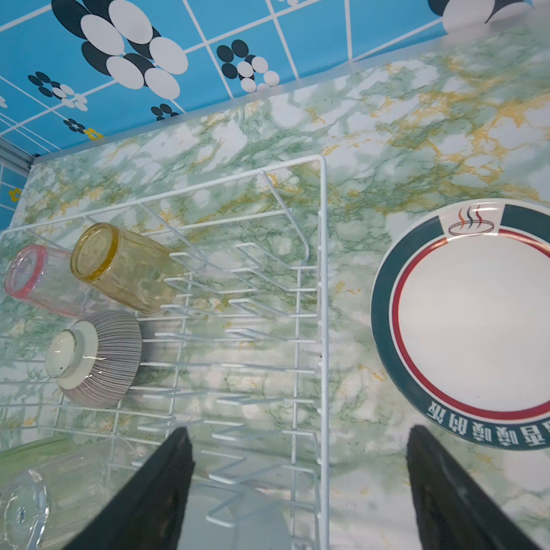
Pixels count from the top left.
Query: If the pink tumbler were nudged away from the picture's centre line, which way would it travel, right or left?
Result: Left
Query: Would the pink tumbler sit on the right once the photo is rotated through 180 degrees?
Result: Yes
